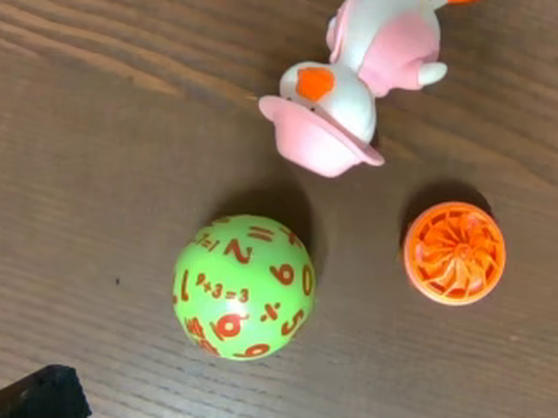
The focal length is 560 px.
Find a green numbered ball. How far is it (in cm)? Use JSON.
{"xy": [242, 287], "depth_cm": 23.0}
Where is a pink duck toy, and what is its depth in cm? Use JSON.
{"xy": [384, 26], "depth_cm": 26.6}
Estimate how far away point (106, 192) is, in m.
0.294
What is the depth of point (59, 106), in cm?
29.7
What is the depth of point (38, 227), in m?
0.289
